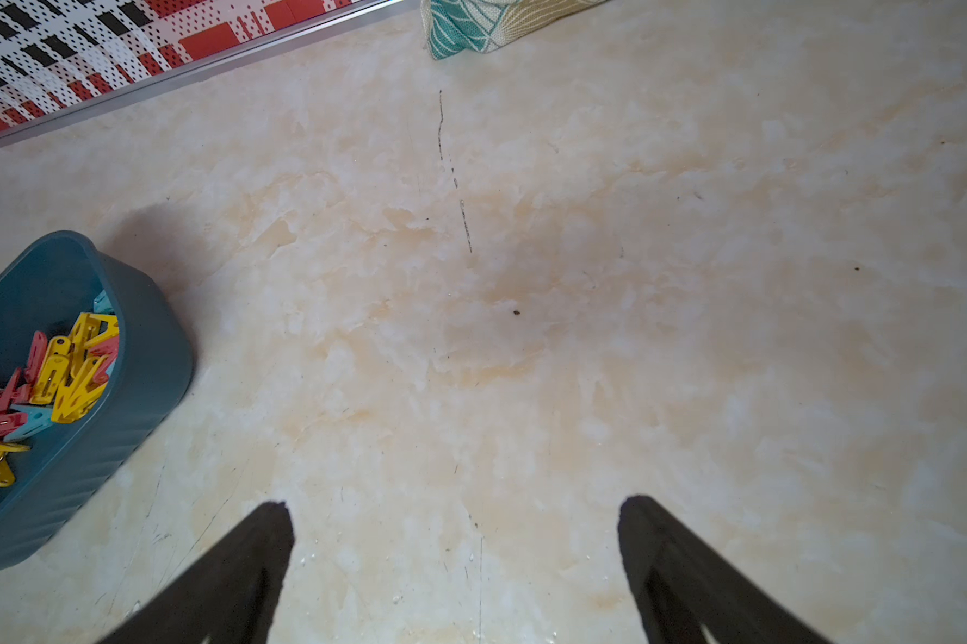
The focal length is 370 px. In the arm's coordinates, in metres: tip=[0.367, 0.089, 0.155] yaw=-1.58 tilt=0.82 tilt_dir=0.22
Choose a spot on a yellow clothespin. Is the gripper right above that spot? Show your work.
Yellow clothespin: at (57, 363)
Going straight down, the gripper lands at: (504, 487)
Error right in the picture: about -0.372 m
Error up in the picture: about 0.085 m
Picture right, in the arm's axes = (cos(yaw), sin(yaw)) = (cos(-1.58), sin(-1.58)) = (-0.009, -1.000)
Picture up, in the arm's axes = (-sin(yaw), cos(yaw)) = (1.000, -0.009)
Move = error right * picture right + error up * picture up = -0.372 * (-0.009, -1.000) + 0.085 * (1.000, -0.009) = (0.088, 0.371) m
Goal = tip + move = (0.367, 0.089) + (0.088, 0.371) = (0.455, 0.460) m
Distance to move = sqrt(0.088^2 + 0.371^2) = 0.381 m
Lined up (within 0.02 m)? 0.381 >= 0.02, so no
